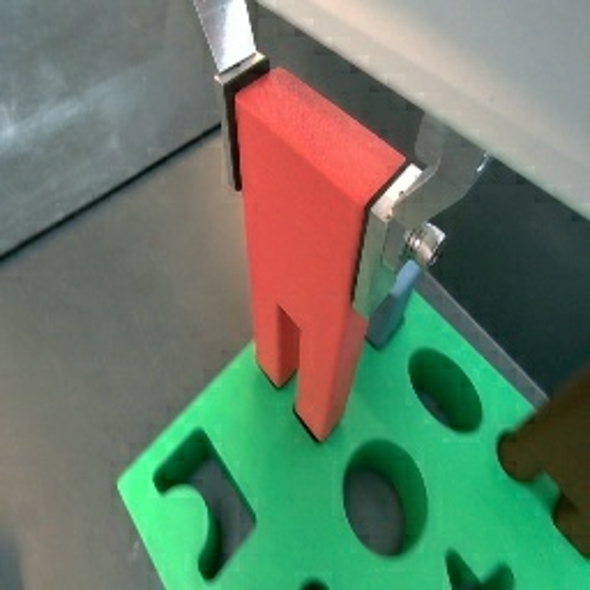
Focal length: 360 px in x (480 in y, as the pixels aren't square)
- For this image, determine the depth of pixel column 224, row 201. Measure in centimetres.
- Approximately 39.8 centimetres.
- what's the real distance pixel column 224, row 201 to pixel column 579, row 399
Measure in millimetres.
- Around 330 millimetres.
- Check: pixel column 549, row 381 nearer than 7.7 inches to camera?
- No.
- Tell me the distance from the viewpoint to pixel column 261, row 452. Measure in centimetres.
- It's 23.2 centimetres away.
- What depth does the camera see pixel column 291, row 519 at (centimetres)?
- Somewhere near 21.5 centimetres.
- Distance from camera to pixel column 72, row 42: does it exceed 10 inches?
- Yes.
